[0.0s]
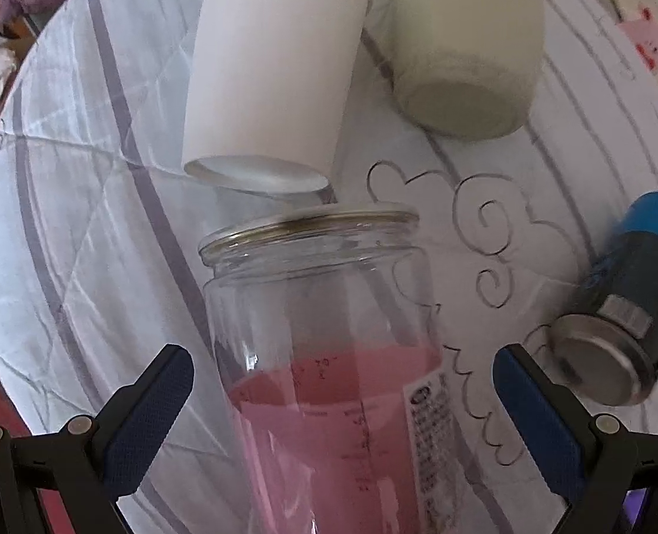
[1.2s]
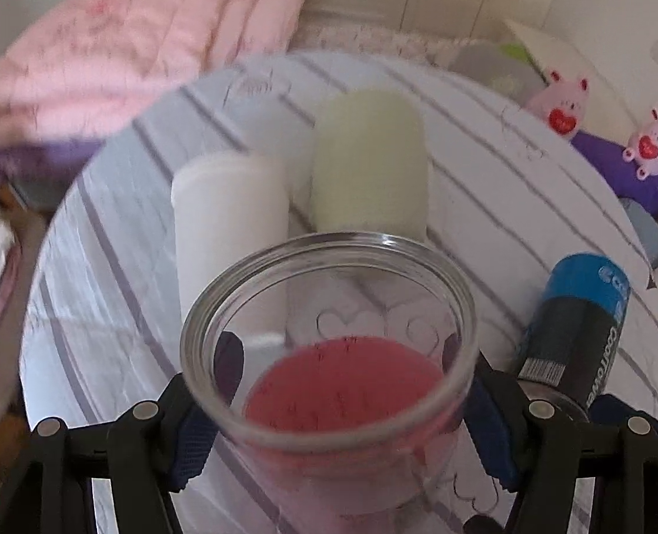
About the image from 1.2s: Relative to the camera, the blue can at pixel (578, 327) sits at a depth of 16.5 centimetres.
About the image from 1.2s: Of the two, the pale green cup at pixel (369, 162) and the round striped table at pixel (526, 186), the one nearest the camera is the pale green cup.
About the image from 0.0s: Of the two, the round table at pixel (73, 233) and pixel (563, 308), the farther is pixel (563, 308).
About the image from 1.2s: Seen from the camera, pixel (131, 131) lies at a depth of 27.7 centimetres.
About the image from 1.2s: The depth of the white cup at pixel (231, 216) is 17.7 centimetres.
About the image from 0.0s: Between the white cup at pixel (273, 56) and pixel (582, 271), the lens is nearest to the white cup at pixel (273, 56).
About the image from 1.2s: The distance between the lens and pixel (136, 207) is 23.8 centimetres.
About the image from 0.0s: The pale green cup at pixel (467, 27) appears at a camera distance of 10.7 centimetres.
